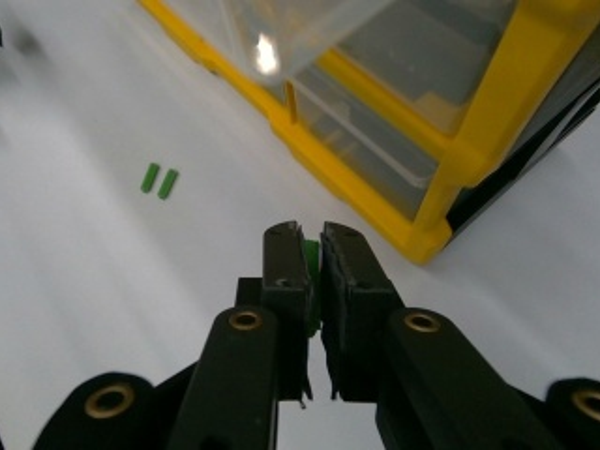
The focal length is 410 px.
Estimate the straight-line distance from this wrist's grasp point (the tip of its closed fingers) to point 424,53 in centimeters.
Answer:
9.1

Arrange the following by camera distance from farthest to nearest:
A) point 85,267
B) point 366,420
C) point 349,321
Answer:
point 85,267 → point 366,420 → point 349,321

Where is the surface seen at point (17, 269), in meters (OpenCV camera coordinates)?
(-0.222, 0.035, 0.303)

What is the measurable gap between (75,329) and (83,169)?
136 millimetres

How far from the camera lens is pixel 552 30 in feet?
0.344

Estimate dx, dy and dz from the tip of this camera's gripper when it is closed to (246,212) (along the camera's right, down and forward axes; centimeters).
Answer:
(-4.1, -1.6, 19.2)

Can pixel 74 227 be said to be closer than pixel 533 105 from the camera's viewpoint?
No

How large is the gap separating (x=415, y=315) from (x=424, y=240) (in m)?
0.169

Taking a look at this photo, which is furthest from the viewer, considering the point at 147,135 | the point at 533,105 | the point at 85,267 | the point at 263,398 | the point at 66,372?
the point at 147,135

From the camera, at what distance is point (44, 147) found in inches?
13.74

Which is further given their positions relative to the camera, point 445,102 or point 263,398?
point 445,102

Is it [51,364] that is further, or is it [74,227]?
[74,227]

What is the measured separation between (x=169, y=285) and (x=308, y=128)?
151 mm

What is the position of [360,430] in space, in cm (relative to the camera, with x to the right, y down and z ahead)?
(3.5, 12.1, 24.2)

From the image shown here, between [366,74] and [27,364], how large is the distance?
0.291 meters

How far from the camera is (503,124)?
0.140 m

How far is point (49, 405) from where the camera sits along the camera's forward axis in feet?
0.851

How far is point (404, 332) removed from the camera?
0.224ft

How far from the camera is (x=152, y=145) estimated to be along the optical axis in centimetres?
33.7

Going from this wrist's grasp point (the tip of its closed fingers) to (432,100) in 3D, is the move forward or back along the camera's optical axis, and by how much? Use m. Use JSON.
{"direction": "forward", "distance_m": 0.053}

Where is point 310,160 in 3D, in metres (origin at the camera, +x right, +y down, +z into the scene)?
(0.007, -0.046, 0.293)

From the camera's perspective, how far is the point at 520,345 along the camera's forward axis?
25.3 centimetres

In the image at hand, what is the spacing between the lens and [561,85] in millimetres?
140

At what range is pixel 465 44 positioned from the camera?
134mm

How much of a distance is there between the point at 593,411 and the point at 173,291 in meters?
0.264

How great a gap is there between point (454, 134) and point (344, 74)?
0.063 meters

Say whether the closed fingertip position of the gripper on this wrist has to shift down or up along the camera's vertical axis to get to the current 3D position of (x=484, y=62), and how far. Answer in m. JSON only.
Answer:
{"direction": "up", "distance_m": 0.058}
